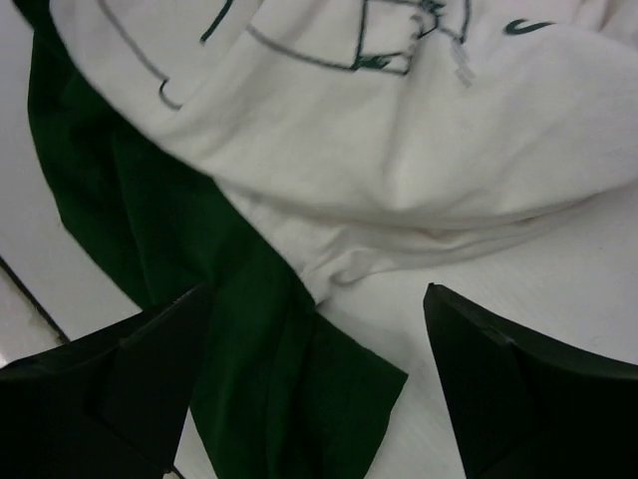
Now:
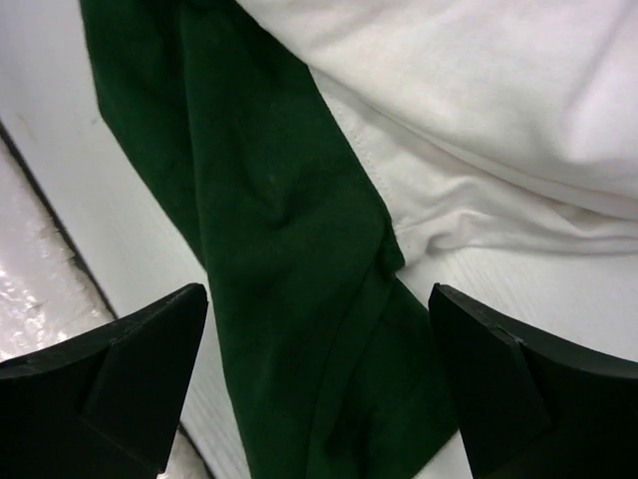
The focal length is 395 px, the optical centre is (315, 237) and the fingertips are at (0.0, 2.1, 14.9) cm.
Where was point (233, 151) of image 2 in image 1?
[165, 240]
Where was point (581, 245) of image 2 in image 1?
[455, 254]
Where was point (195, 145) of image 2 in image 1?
[137, 239]
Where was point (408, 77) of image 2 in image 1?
[273, 169]
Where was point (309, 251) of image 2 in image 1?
[236, 307]
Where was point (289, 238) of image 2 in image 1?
[223, 296]
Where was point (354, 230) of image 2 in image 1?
[266, 284]
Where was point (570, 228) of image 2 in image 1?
[436, 244]
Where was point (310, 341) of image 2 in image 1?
[254, 378]
